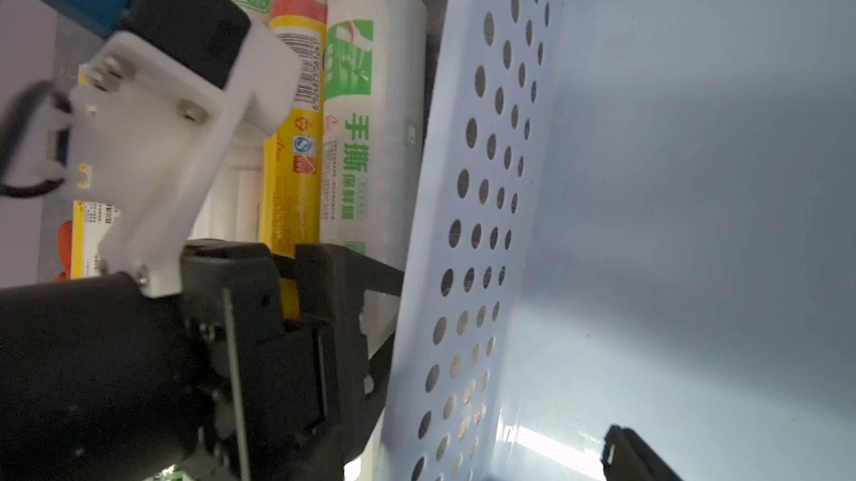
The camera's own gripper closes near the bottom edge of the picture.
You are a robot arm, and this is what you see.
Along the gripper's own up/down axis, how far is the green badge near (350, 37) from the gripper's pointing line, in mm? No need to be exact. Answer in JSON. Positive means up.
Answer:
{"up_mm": 98}
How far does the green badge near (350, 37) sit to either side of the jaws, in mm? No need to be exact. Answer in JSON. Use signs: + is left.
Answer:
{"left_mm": 57}
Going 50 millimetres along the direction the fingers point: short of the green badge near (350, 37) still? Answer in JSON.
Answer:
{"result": true}
